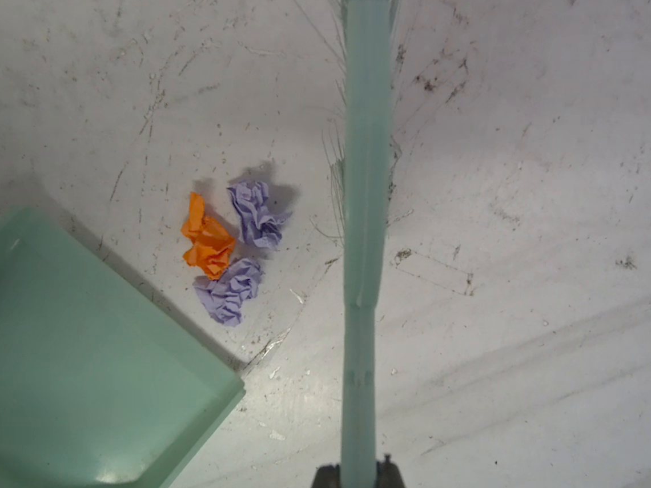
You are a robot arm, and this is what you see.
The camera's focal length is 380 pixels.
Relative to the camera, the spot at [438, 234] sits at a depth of 220 millimeters.
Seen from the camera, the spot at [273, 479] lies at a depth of 242 millimeters.
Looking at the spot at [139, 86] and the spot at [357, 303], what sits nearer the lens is the spot at [357, 303].
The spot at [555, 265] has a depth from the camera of 222 millimeters.
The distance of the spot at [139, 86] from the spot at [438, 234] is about 176 millimeters.
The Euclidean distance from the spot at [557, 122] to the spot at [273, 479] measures 264 millimeters.
